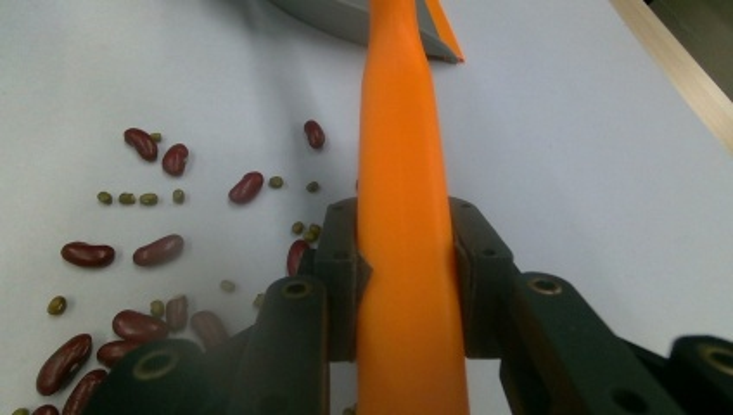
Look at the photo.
Does the point at (97,95) lie farther from the camera than the point at (687,363)? Yes or no? Answer: yes
Camera distance of the point at (95,301)? Answer: 12.1 cm from the camera.
Estimate the distance that separates the point at (293,261) and the point at (687,363). Answer: Just about 11.2 cm.
